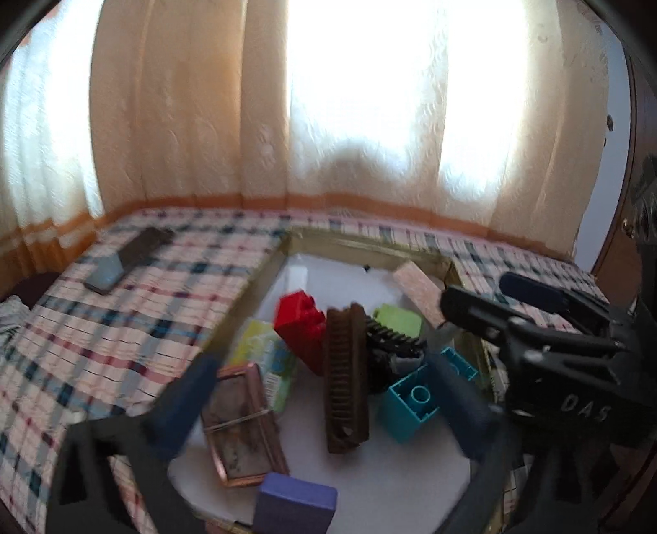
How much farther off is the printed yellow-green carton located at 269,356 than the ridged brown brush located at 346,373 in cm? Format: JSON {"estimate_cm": 3.1}
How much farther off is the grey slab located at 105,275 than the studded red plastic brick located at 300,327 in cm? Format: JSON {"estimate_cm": 9.3}
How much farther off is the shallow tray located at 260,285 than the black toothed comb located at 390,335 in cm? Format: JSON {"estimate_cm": 5.8}
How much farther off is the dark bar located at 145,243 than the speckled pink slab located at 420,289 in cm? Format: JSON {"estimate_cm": 10.3}
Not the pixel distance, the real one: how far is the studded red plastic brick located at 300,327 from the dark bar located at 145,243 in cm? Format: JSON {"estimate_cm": 32.0}
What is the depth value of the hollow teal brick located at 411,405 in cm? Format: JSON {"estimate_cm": 13.4}
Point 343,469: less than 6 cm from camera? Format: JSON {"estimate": false}
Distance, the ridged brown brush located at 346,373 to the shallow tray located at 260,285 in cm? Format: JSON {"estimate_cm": 12.2}
